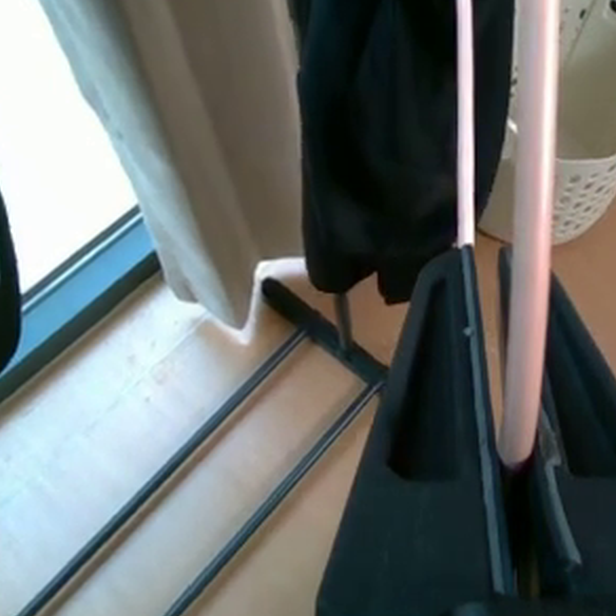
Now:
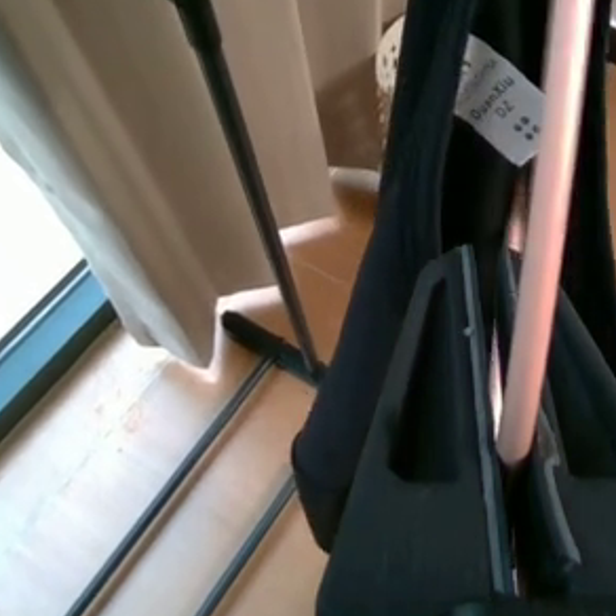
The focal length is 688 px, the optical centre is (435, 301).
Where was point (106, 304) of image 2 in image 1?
[152, 255]
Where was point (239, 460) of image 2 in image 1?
[261, 427]
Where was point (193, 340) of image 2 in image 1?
[232, 302]
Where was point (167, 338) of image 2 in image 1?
[208, 296]
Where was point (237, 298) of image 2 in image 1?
[279, 265]
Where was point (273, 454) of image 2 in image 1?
[295, 426]
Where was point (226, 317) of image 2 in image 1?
[266, 283]
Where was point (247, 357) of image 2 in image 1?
[282, 326]
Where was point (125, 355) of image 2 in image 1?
[163, 307]
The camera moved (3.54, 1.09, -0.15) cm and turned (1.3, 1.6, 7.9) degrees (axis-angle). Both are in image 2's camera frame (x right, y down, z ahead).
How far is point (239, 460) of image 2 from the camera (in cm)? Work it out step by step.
Match in image 1: (261, 427)
Lens distortion: small
With the camera's turn undone = (261, 427) rotated by (-1.3, -1.6, -7.9) degrees = (260, 468)
Shift in x = 260 − 239 = 21 px
Pixels from centre = 260 − 435 = -175 px
Depth = (focal length × move right − pixels from centre × move ahead) ÷ shift = (688 × 3.54 − (-175) × (-0.15)) ÷ 21 = (2435.52 − 26.25) ÷ 21 = 2409.27 ÷ 21 = 114.7 cm
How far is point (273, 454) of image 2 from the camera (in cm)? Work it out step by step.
Match in image 1: (295, 426)
Lens distortion: small
With the camera's turn undone = (295, 426) rotated by (-1.3, -1.6, -7.9) degrees = (294, 463)
Shift in x = 294 − 273 = 21 px
Pixels from centre = 294 − 435 = -141 px
Depth = (focal length × move right − pixels from centre × move ahead) ÷ shift = (688 × 3.54 − (-141) × (-0.15)) ÷ 21 = (2435.52 − 21.15) ÷ 21 = 2414.37 ÷ 21 = 115.0 cm
